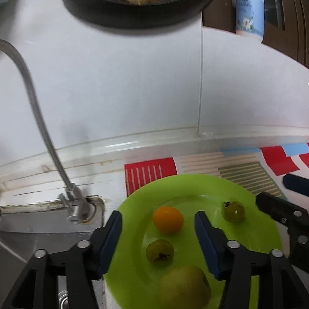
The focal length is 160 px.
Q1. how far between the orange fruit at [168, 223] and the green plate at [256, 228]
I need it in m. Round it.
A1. about 0.12 m

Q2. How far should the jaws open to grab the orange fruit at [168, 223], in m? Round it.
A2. about 0.04 m

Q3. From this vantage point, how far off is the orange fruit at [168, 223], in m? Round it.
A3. about 0.17 m

